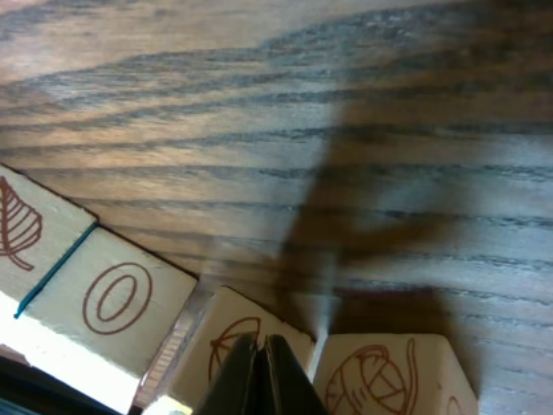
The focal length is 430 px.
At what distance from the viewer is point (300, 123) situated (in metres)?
0.070

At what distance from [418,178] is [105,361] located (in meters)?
0.074

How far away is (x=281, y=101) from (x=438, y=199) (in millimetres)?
30

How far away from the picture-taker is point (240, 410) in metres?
0.062

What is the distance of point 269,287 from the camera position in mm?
104

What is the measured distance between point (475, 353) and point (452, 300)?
18mm

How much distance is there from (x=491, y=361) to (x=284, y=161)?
64mm

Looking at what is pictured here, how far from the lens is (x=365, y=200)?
76mm

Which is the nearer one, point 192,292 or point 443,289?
point 443,289

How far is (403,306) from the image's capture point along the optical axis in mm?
92

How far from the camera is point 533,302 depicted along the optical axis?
7.9 cm

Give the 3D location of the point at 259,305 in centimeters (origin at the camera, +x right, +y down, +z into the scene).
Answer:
(-0.5, 2.5, 11.1)

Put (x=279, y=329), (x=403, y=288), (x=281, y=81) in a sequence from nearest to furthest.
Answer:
1. (x=281, y=81)
2. (x=403, y=288)
3. (x=279, y=329)

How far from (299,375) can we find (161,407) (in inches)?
1.56

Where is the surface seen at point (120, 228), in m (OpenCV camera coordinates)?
(-0.040, 0.005, 0.110)

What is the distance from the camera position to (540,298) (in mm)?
78

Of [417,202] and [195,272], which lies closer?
[417,202]

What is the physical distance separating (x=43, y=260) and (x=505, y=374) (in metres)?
0.106

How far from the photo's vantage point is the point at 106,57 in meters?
0.074

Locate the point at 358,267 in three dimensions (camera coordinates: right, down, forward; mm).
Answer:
(17, 12, 89)

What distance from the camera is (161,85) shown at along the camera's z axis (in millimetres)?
74

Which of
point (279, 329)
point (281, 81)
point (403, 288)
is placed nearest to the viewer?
point (281, 81)
